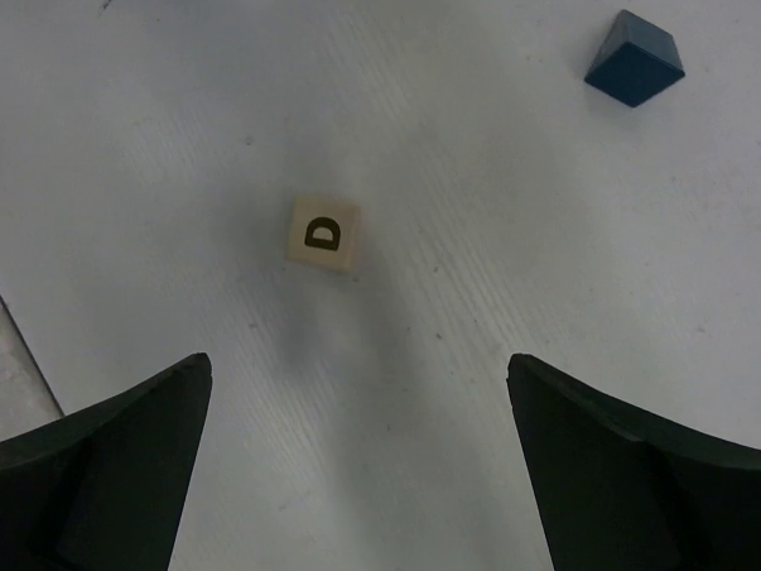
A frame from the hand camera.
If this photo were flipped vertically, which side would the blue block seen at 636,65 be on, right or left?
Right.
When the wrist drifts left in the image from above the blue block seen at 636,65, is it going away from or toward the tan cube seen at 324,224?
Toward.
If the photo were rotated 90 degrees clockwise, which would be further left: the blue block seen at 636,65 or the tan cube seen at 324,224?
The tan cube.
